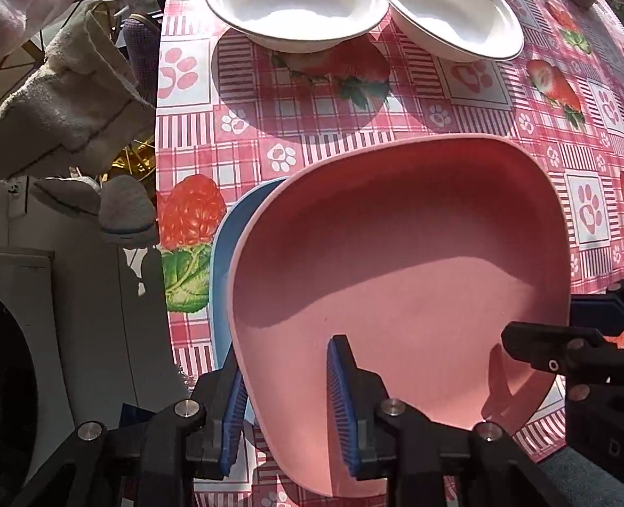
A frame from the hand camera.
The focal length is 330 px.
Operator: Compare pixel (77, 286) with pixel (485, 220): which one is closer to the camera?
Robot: pixel (485, 220)
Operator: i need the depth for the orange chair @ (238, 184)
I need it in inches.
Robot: can't see any orange chair
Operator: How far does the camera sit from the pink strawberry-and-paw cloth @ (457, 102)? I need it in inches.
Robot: 9.5 inches
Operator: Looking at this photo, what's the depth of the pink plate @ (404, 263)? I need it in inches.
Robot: 5.8 inches
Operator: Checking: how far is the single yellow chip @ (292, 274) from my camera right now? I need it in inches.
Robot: not found
